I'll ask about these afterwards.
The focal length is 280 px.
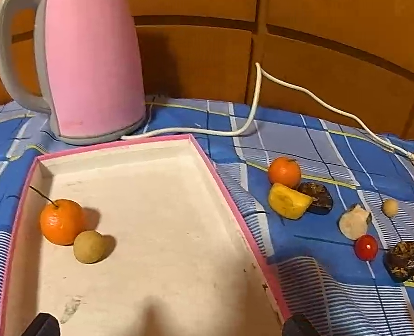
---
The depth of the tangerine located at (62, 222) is 21 cm.
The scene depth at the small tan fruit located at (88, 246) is 20 cm.
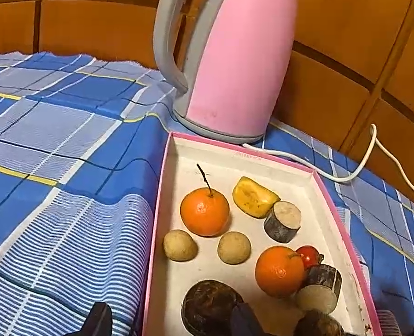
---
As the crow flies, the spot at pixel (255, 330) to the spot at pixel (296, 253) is 13 cm.
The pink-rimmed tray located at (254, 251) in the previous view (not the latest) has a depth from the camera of 20 cm.
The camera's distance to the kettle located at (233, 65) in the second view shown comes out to 33 cm.
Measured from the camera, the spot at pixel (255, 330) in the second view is 9 cm away.
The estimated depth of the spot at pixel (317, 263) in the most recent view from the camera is 22 cm.
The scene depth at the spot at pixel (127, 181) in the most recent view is 25 cm.
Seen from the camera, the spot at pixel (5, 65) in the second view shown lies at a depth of 49 cm.
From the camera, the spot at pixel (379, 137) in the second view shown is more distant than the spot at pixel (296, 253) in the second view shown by 31 cm.
